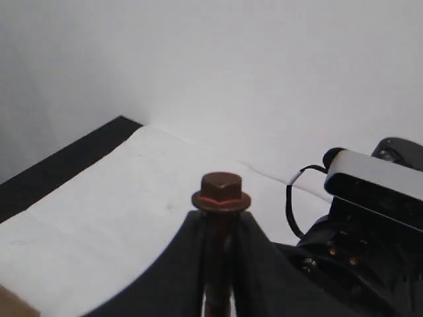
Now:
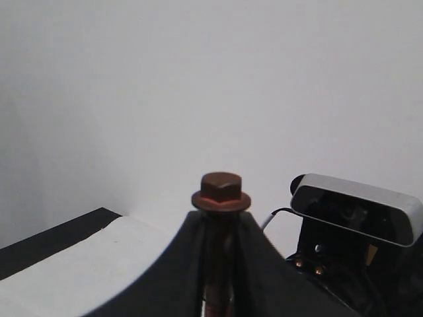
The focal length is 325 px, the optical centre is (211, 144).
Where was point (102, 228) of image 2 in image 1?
[123, 141]
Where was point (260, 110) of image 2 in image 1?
[302, 10]
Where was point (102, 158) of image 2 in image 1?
[113, 65]
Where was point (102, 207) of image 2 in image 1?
[120, 116]
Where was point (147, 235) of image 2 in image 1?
[169, 147]
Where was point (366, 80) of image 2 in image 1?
out of view
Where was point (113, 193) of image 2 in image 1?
[130, 103]
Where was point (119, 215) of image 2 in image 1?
[140, 125]
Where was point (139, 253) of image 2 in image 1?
[164, 167]
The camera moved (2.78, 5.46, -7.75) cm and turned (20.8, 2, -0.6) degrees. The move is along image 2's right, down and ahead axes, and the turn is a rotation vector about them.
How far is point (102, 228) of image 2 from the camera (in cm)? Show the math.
In image 1: (123, 141)
Lens distortion: small
With the camera's turn undone = (123, 141) rotated by (-20.8, -2, 0.6) degrees = (104, 264)
Disparity in y = 264 − 228 = 36 px
Pixels from centre = 264 − 144 = 120 px
Depth = (focal length × move down − pixels from centre × move ahead) ÷ disparity = (325 × 5.46 − 120 × (-7.75)) ÷ 36 = (1774.5 − (-930)) ÷ 36 = 2704.5 ÷ 36 = 75.1 cm
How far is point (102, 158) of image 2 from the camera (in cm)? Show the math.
In image 1: (113, 65)
Lens distortion: small
With the camera's turn undone = (113, 65) rotated by (-20.8, -2, 0.6) degrees = (103, 183)
Disparity in y = 183 − 158 = 25 px
Pixels from centre = 183 − 144 = 39 px
Depth = (focal length × move down − pixels from centre × move ahead) ÷ disparity = (325 × 5.46 − 39 × (-7.75)) ÷ 25 = (1774.5 − (-302.25)) ÷ 25 = 2076.75 ÷ 25 = 83.1 cm
